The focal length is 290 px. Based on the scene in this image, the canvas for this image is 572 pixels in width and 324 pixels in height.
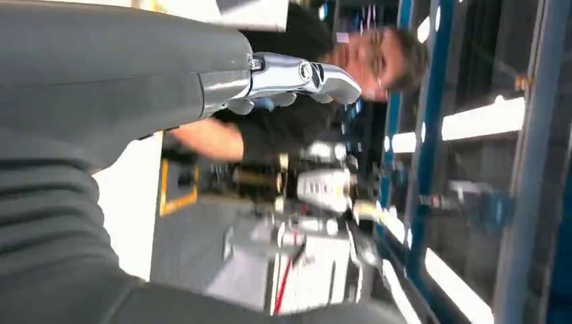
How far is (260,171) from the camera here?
2.398 meters

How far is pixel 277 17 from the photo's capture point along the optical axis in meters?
0.587

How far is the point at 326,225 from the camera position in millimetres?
2252

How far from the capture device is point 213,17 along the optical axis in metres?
0.589

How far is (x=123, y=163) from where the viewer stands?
21.21 inches

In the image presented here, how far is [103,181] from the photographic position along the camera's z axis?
480 mm

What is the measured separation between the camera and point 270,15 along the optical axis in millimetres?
578
